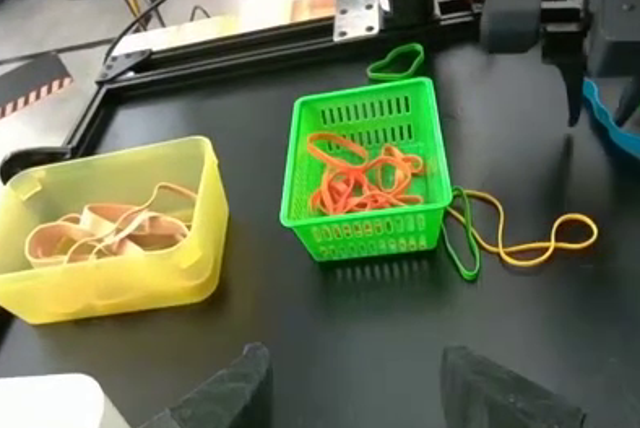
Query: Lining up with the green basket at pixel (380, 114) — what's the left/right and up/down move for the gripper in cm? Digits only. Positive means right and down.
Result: 4.7, -3.1
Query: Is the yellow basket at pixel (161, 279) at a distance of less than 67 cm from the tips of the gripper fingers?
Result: Yes
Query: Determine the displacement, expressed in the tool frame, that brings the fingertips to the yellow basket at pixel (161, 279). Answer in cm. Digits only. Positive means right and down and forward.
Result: -11.8, 7.6, 25.6
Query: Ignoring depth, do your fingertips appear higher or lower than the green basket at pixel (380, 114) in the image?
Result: Lower
